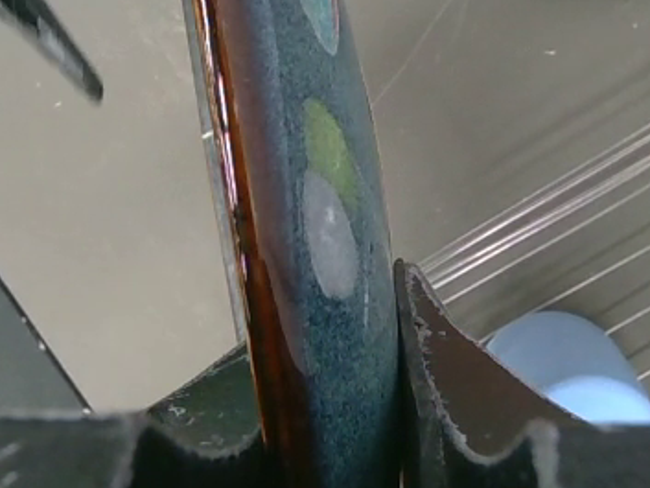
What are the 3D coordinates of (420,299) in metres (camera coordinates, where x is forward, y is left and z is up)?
(0.122, -0.016, -0.009)

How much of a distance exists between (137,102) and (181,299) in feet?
0.442

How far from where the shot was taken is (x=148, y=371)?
18.96 inches

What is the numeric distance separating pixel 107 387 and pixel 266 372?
44.3 centimetres

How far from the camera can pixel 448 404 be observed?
0.081m

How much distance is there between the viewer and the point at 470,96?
1.459ft

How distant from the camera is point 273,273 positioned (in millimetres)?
70

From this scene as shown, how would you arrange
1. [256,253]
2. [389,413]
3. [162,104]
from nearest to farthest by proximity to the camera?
1. [256,253]
2. [389,413]
3. [162,104]

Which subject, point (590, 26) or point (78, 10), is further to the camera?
point (78, 10)

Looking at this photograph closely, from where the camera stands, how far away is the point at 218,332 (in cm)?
47.3

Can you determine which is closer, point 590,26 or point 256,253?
point 256,253

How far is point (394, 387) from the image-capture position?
103mm

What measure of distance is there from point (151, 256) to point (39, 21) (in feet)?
1.098

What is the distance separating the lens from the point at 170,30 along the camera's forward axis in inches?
19.10

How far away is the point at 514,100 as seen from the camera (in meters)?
0.439

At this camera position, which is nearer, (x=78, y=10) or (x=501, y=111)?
(x=501, y=111)

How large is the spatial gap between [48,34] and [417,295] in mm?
101

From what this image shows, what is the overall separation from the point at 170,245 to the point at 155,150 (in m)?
0.064

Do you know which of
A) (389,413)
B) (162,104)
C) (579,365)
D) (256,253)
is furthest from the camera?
(162,104)

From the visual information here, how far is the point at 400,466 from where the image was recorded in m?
0.101

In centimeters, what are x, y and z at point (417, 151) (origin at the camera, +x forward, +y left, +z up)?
(45.1, -5.8, 5.8)

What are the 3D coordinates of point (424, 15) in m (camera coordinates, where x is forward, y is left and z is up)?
(0.452, -0.064, 0.147)

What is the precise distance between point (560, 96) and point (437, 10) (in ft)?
0.316
